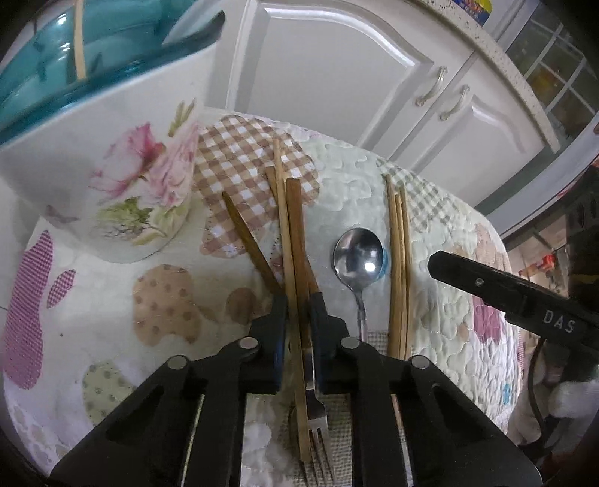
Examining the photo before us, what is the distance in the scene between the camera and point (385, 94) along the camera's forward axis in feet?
1.128

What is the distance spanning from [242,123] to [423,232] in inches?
8.16

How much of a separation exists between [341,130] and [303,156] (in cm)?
29.6

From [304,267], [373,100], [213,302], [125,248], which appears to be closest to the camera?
[125,248]

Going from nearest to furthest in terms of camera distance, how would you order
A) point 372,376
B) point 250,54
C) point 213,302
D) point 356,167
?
point 372,376 < point 213,302 < point 356,167 < point 250,54

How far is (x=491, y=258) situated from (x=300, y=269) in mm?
291

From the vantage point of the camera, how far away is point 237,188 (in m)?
0.164

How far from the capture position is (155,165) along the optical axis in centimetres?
7.0

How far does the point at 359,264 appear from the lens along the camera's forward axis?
14.6 centimetres

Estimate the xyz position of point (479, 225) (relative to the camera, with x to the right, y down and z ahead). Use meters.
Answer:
(0.267, -0.028, 0.258)

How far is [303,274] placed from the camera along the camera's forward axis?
142mm

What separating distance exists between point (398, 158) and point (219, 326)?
1.757 feet

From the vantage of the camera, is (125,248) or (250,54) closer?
(125,248)

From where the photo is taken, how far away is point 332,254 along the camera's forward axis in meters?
0.162

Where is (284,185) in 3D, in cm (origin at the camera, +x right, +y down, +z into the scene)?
(-0.9, -4.5, 17.3)

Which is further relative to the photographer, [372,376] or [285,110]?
[285,110]

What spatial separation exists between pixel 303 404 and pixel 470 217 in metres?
0.309

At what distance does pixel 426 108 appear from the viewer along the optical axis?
1.161 feet

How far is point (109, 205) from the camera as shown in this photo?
6.4 cm

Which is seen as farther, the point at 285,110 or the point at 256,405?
the point at 285,110

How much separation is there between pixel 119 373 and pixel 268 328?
3.81 inches

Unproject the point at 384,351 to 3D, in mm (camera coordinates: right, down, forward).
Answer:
(61, 74, 140)

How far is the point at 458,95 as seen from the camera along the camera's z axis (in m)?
0.303
